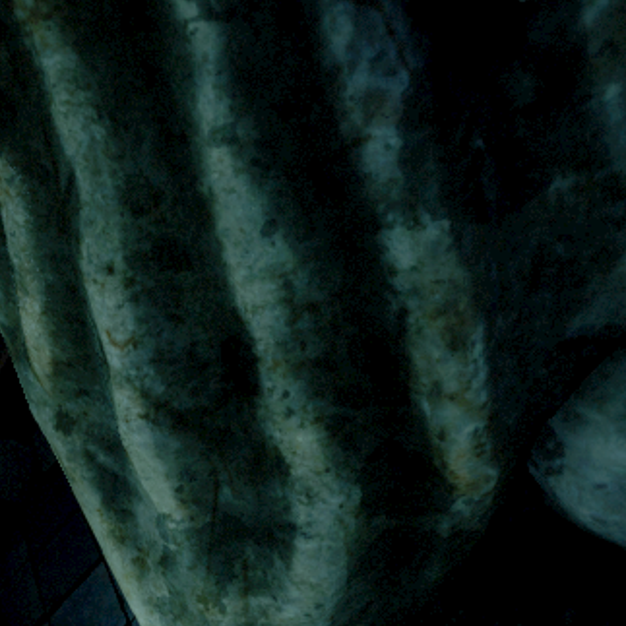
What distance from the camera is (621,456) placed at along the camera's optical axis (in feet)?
3.59

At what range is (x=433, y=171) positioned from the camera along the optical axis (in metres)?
0.93

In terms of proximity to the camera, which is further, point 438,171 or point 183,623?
point 183,623

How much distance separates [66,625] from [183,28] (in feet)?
19.5

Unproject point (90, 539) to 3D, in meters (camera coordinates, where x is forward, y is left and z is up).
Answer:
(5.78, 2.25, -2.29)

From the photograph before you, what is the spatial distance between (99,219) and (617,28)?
787 mm

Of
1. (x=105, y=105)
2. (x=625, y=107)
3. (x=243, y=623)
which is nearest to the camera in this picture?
(x=625, y=107)

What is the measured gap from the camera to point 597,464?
1130 millimetres

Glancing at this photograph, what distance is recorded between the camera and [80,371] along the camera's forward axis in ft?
4.34

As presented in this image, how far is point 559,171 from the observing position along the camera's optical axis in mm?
954

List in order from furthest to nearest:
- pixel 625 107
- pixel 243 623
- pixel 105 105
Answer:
pixel 243 623, pixel 105 105, pixel 625 107

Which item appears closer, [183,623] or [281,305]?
[281,305]

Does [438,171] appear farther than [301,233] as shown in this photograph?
No

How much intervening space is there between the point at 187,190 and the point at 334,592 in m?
0.82

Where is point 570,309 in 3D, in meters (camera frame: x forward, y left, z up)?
(1.04, -0.39, 0.00)

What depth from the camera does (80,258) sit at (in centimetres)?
110

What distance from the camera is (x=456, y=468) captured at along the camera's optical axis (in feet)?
3.55

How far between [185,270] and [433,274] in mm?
428

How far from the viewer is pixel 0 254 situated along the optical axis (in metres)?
1.31

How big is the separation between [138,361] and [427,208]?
578 millimetres

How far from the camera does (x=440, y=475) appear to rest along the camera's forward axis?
43.2 inches

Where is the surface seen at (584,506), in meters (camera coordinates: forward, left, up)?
(1.18, -0.49, -0.36)

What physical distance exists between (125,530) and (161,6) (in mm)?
1068
